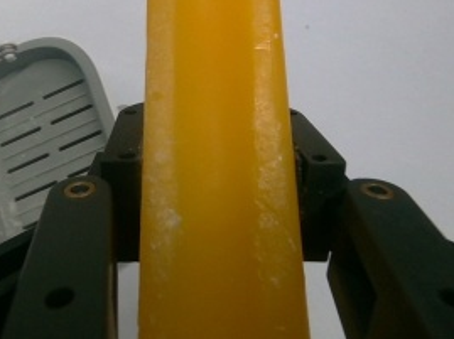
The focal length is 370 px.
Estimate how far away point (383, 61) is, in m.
0.284
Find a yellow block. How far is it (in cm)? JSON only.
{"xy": [221, 287], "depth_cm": 6.8}
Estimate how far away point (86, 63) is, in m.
0.197
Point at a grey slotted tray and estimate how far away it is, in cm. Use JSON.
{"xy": [26, 118], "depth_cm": 20.5}
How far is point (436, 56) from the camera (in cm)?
29.1
